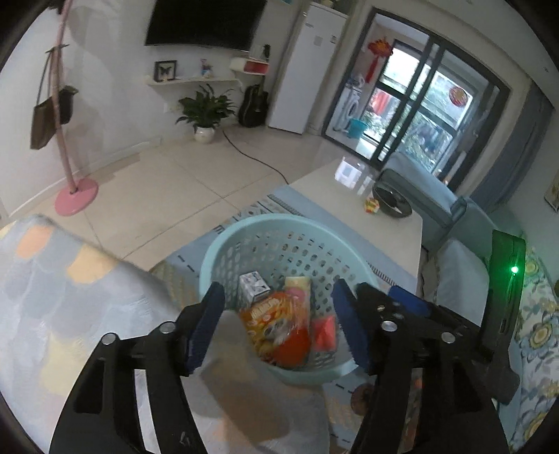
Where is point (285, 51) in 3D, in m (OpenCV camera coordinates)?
(0.079, -2.070, 1.824)

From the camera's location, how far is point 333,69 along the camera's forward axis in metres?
2.053

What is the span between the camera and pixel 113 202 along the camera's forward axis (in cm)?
102.0

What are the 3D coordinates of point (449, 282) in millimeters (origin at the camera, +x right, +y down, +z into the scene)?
(1132, 340, 1069)

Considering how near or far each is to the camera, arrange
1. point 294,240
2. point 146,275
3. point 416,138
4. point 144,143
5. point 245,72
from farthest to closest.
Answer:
point 416,138, point 245,72, point 144,143, point 294,240, point 146,275

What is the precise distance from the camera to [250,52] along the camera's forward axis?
1.549 m

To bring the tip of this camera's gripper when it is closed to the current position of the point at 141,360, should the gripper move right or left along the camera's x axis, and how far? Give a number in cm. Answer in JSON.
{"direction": "left", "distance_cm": 5.0}

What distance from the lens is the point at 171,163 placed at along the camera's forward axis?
141.8cm

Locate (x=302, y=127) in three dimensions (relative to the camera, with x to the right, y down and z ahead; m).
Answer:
(0.280, -1.269, 2.400)

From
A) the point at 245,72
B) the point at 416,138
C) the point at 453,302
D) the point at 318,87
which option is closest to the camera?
the point at 453,302

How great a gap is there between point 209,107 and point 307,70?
1.222 metres

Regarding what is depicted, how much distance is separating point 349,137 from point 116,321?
3727 millimetres

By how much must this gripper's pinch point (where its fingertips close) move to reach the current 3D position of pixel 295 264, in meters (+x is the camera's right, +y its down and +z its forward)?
(0.032, 0.029, 0.282)

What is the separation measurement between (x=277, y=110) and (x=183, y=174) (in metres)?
1.434

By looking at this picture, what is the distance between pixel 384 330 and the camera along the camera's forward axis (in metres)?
0.065

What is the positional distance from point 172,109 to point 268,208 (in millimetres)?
1408

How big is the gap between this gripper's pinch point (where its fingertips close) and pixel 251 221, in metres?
0.197

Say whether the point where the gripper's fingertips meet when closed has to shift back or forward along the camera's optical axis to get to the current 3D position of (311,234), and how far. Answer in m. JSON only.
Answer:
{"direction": "forward", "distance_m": 0.237}

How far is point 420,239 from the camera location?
3.091 feet

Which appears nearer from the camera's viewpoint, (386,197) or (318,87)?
(386,197)

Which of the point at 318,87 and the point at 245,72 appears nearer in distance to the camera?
the point at 245,72

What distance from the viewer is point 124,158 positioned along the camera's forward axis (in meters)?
1.316

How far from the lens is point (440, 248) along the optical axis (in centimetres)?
139.4

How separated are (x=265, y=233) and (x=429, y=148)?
3.909 m

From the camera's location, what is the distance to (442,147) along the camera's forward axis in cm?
266.0

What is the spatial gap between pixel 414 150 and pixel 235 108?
303.4cm

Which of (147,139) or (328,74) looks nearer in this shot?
(147,139)
